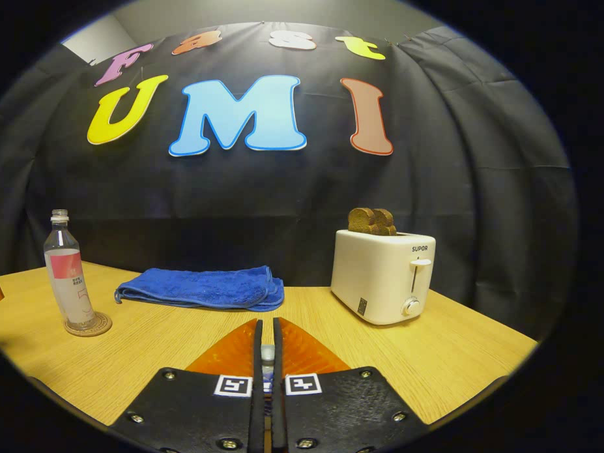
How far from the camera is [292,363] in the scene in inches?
3.20

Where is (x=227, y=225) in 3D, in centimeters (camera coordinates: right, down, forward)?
(-17.4, -0.2, 46.5)

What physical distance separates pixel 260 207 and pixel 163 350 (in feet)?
1.264

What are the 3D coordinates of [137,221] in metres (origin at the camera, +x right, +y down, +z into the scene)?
(-0.434, -0.016, 0.424)

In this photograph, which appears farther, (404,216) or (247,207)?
(404,216)

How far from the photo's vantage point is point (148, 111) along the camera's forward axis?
1.297ft

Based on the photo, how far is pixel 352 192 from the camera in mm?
513

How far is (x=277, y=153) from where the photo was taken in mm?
472

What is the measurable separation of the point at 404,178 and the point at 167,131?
2.241 feet

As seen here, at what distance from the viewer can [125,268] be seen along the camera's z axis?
0.442 meters

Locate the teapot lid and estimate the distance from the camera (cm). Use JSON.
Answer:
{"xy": [268, 354], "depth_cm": 8.9}

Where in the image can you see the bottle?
(68, 276)

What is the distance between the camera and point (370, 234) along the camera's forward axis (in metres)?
0.345

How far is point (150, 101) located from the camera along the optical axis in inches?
15.35

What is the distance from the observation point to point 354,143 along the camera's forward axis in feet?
1.674

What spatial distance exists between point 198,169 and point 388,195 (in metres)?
0.499

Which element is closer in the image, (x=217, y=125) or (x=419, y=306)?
(x=419, y=306)

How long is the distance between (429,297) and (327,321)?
272mm

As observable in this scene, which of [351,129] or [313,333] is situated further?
[351,129]

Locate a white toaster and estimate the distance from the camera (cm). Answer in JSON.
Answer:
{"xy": [383, 276], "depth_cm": 28.6}

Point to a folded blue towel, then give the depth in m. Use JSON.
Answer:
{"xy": [202, 287], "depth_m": 0.366}
